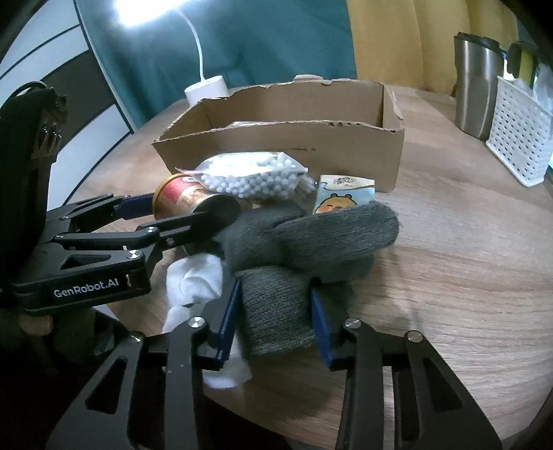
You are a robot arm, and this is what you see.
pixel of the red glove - no red glove in view
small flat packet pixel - (344, 197)
